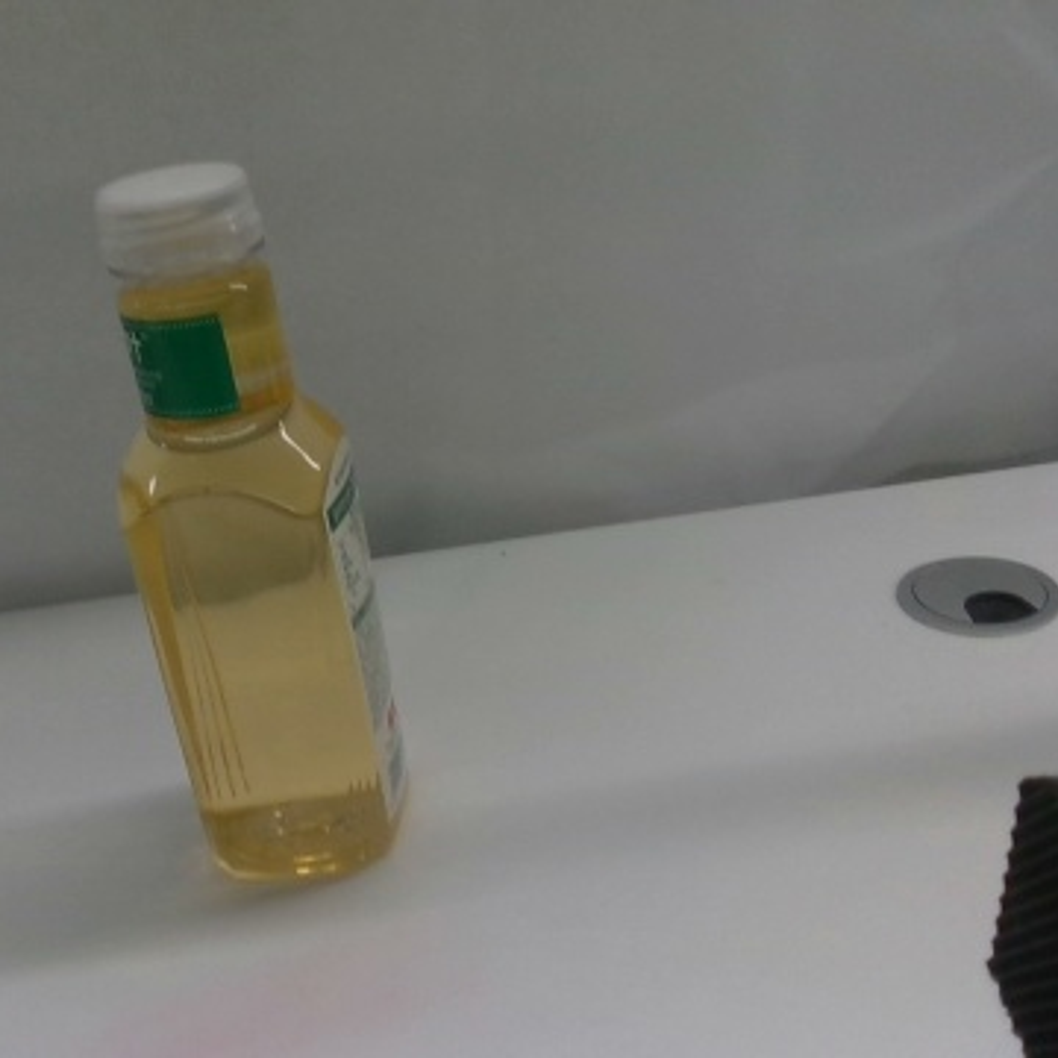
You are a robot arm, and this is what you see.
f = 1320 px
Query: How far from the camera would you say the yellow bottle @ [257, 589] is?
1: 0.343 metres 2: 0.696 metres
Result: 1
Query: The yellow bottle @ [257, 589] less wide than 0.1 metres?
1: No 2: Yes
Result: 2
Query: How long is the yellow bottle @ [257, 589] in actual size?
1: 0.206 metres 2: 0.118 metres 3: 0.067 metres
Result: 1
